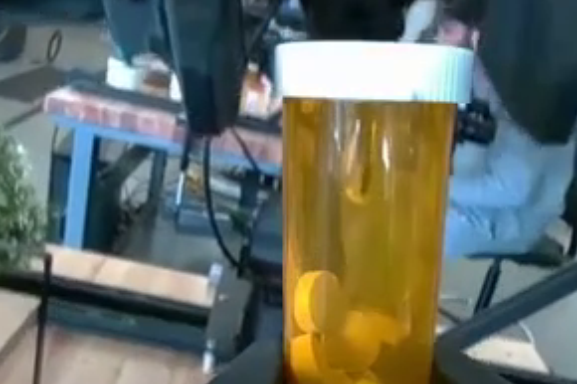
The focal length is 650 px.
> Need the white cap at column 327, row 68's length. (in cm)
2.6 centimeters
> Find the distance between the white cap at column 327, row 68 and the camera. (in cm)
8.1 centimeters
